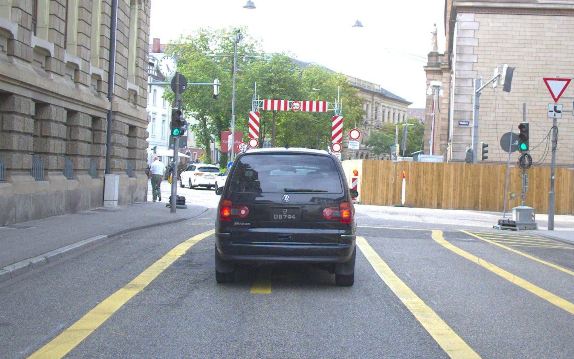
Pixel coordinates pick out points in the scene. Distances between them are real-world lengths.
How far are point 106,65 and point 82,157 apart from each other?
4.36 m

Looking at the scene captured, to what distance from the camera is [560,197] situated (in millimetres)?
43516

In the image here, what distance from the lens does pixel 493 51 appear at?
48.9m

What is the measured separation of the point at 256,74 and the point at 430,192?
36.6 metres

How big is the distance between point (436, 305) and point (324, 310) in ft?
4.96

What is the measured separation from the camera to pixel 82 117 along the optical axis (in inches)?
1086

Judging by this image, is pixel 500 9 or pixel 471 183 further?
pixel 500 9

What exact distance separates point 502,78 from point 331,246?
3852 centimetres

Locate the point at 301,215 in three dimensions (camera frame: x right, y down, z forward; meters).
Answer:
(0.19, 0.46, 11.99)

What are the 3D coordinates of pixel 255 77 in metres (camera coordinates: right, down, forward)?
(-2.28, -7.53, 78.88)

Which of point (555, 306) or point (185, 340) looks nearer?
point (185, 340)

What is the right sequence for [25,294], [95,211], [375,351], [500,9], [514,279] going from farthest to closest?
[500,9] → [95,211] → [514,279] → [25,294] → [375,351]

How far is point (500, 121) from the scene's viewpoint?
4887 cm

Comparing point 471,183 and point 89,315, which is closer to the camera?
point 89,315

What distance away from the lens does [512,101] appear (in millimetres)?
48801

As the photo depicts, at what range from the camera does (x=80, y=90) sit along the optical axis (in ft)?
85.1

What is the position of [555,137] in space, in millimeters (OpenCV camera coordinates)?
(12808, -1790, 48595)

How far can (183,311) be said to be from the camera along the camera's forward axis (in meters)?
10.6

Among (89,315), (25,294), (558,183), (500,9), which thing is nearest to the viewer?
(89,315)

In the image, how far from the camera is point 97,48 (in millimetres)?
28597

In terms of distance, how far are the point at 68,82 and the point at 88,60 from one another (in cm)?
268

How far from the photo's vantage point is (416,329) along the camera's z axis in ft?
31.9

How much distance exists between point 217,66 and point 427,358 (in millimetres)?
69996
